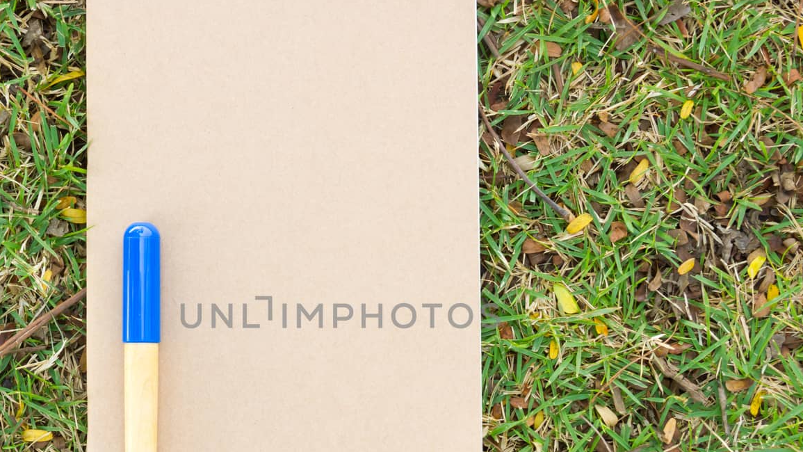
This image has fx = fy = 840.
Query: How long is the blue pen cap at (141,283), as best you can tell?
Result: 4.3cm
Query: open gripper how much for the blue pen cap at (141,283)?
Result: 1.3cm
Query: how far the blank notebook cover at (291,275) from the wooden pen barrel at (141,432)
Result: 7.9cm
